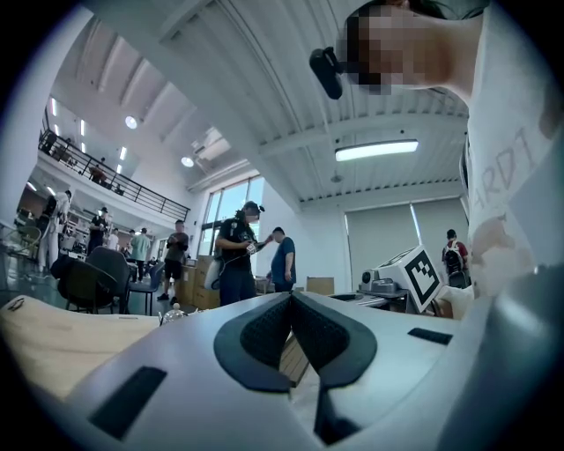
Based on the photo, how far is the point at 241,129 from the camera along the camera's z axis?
1.477 metres

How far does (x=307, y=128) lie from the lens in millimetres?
1617

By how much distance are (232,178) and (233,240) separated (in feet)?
14.341

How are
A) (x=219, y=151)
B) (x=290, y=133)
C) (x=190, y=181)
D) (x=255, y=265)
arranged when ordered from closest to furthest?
1. (x=290, y=133)
2. (x=255, y=265)
3. (x=219, y=151)
4. (x=190, y=181)

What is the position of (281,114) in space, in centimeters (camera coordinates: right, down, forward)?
(-4.7, -145.1, 141.8)

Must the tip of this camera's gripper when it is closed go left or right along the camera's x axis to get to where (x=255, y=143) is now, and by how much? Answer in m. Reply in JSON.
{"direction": "left", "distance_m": 0.448}

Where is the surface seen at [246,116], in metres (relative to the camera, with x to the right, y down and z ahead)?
(-0.512, -1.452, 1.429)

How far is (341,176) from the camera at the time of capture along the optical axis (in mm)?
2026

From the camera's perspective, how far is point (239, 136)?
1470 millimetres

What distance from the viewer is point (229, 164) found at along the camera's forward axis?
4743mm

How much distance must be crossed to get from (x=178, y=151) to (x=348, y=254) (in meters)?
7.397

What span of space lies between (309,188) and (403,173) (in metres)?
2.136

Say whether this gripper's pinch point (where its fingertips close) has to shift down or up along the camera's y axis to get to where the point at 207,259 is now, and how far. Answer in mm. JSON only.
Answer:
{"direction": "down", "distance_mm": 572}

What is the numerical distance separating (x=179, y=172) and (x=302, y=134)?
20.450 feet

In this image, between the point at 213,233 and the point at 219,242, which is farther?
the point at 213,233

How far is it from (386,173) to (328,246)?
2.090m

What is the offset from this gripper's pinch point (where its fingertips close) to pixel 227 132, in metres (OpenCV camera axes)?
(-0.707, -1.200, 1.244)

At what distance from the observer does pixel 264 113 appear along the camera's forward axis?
140.1 centimetres

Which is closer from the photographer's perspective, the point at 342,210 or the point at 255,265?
the point at 342,210

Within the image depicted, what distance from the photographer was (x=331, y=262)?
296.7cm

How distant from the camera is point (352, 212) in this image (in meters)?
3.233

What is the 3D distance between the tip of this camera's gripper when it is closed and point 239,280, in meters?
1.397

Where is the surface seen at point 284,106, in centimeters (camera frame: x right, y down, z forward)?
(-1.2, -148.4, 131.1)

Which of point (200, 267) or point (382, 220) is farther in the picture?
point (382, 220)

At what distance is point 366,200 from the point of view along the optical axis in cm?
302.4

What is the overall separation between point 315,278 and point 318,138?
279.3 cm

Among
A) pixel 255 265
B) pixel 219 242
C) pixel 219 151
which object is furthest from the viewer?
pixel 219 151
